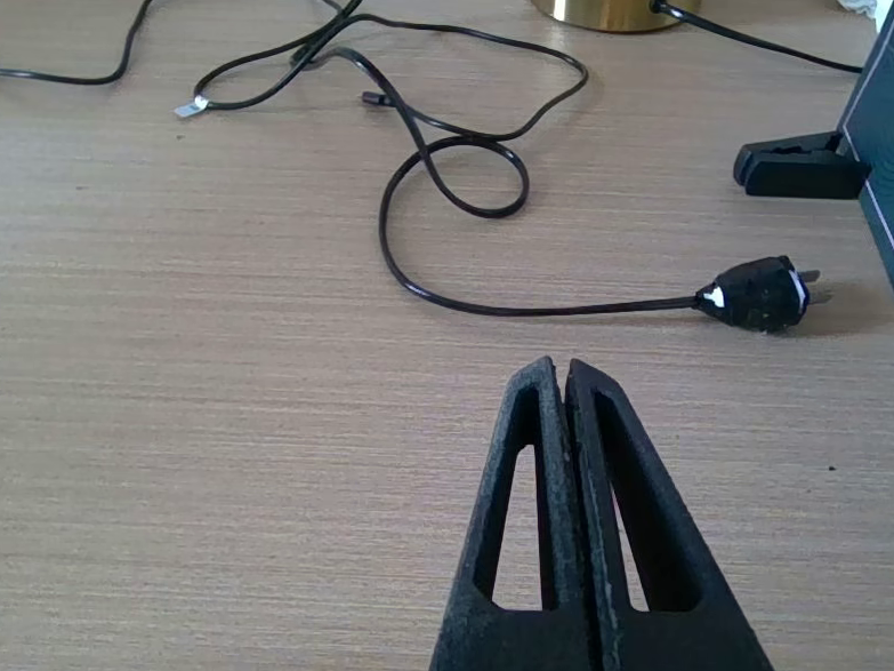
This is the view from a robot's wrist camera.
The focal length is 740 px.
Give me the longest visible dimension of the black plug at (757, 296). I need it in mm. It's 49 millimeters long.
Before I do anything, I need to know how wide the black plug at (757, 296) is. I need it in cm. It measures about 3.4 centimeters.
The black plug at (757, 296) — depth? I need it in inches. That's 13.4 inches.
